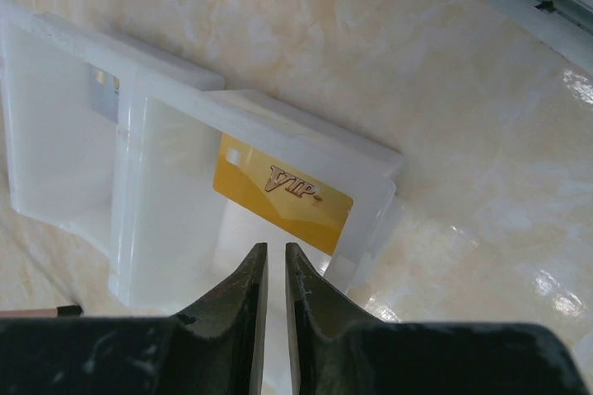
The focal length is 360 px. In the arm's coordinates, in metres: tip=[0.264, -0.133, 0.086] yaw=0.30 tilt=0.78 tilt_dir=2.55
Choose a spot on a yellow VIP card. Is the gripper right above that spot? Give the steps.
Yellow VIP card: at (296, 202)
Going straight down, the gripper lands at: (321, 220)
Gap right in the image ≈ -0.014 m
Gap up in the image ≈ 0.008 m
Image right, in the arm's axes = (cos(yaw), sin(yaw)) = (cos(0.30), sin(0.30)) = (0.955, 0.296)
Image up, in the arm's axes = (-sin(yaw), cos(yaw)) = (-0.296, 0.955)
Move = gap right × image right + gap up × image up = -0.014 × (0.955, 0.296) + 0.008 × (-0.296, 0.955) = (-0.016, 0.003) m
Target = tip + move = (0.264, -0.133) + (-0.016, 0.003) = (0.248, -0.130) m
Length of the move = √((-0.016)² + 0.003²) = 0.016 m
Lined up (within 0.02 m)? 0.016 < 0.02, so yes
